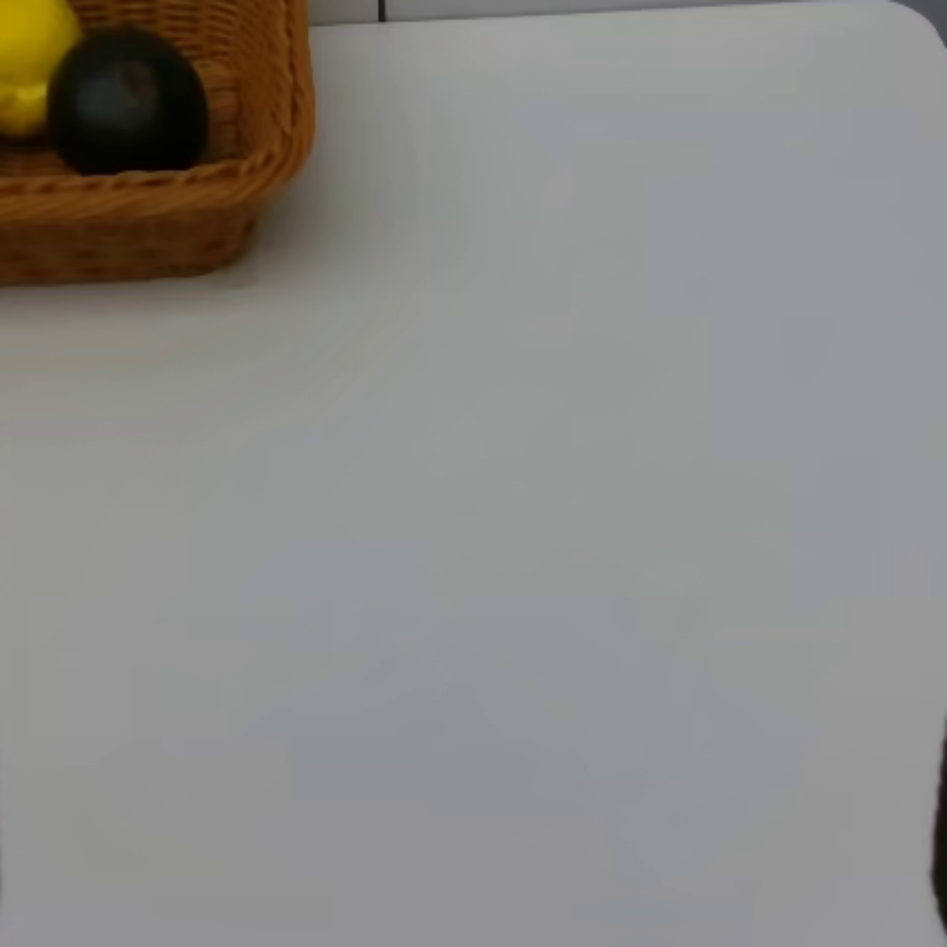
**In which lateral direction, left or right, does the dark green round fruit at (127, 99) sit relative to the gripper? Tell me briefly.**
Confirmed: left.

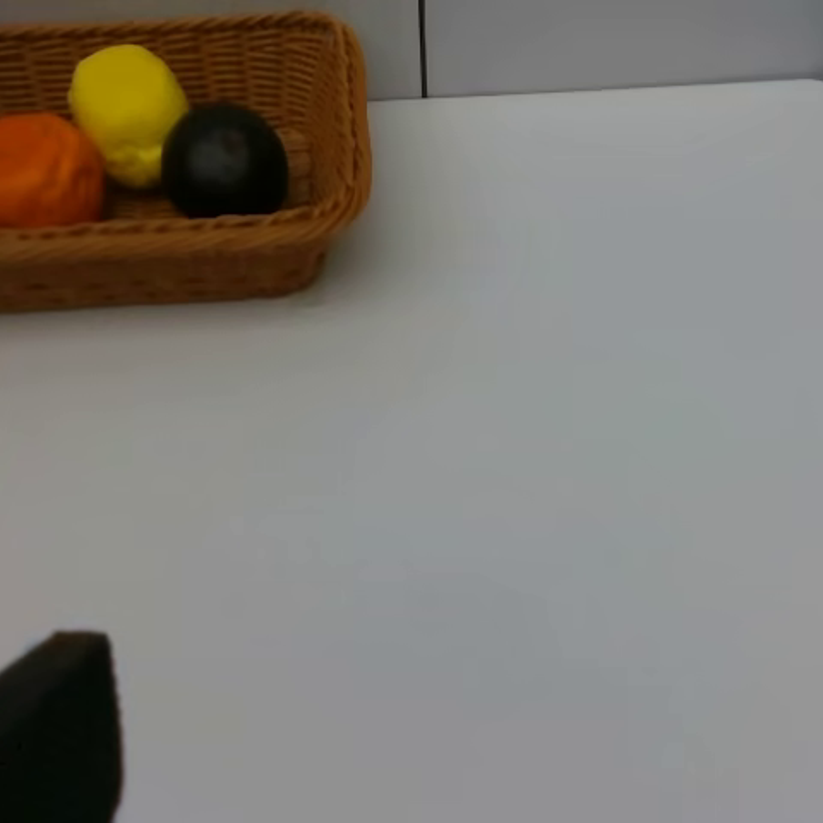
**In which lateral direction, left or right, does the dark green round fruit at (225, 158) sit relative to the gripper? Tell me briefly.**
Confirmed: left.

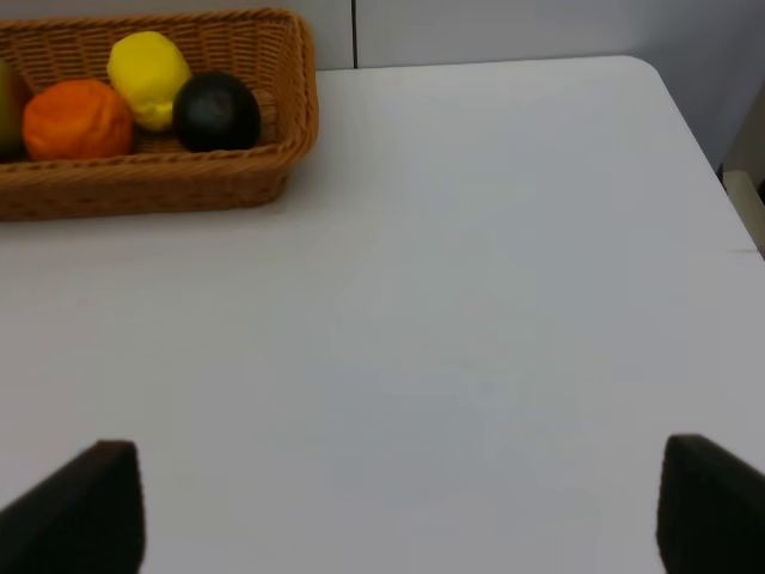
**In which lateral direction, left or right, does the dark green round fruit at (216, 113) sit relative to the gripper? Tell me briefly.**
Confirmed: left.

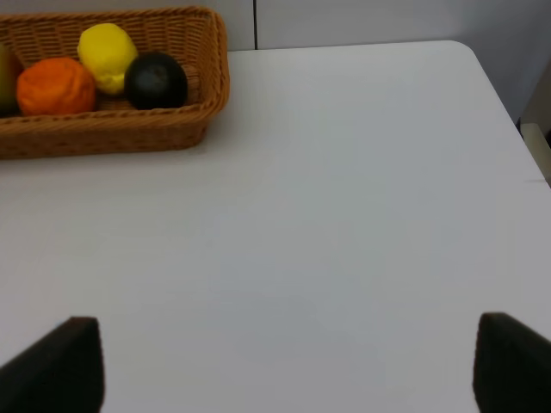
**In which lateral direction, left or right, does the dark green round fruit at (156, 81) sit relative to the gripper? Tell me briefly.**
Confirmed: left.

